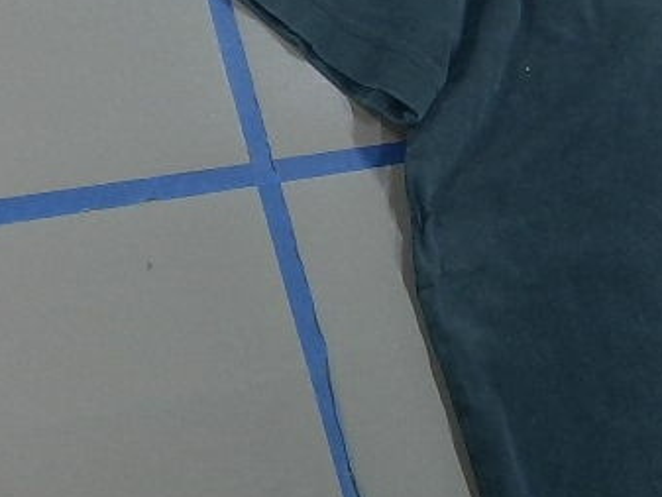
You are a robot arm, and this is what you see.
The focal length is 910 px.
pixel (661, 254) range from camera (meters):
0.409
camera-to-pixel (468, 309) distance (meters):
0.371
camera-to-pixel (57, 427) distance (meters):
0.312
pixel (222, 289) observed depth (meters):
0.346
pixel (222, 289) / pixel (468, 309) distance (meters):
0.101
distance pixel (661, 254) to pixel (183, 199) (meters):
0.212
